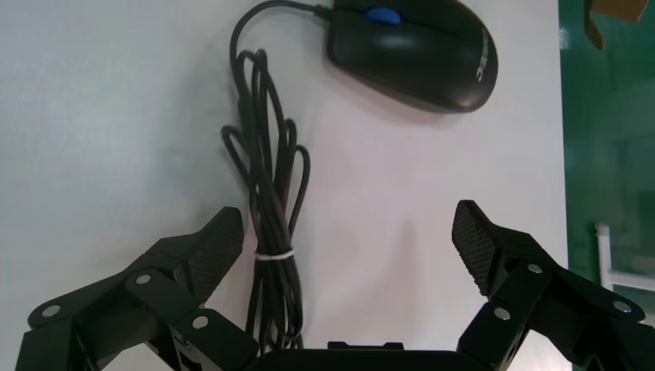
Q: At what distance from the camera does the spot at (32, 165) appear?
A: Close to 14.3 cm.
Q: distance from camera to the spot at (25, 220)?
A: The camera is 14.2 cm from the spot at (25, 220).
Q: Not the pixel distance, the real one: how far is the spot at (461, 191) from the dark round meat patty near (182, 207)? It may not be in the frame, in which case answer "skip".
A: skip
Q: Where in the image do you see the black mouse, and how far from the camera (in centimeters)? It may not be in the frame, in which case answer "skip".
A: (412, 50), 18.5 cm
